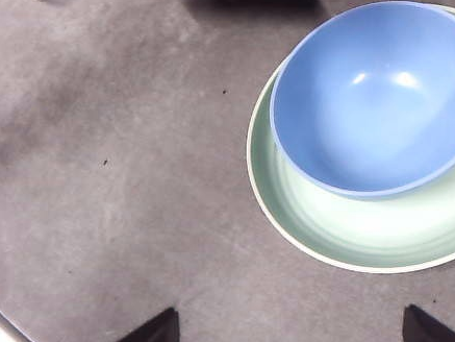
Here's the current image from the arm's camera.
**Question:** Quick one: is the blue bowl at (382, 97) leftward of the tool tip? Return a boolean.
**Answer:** False

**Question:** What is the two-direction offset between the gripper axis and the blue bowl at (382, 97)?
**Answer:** Right by 69 mm and up by 23 mm.

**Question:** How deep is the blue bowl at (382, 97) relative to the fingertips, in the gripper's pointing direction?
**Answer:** ~251 mm.

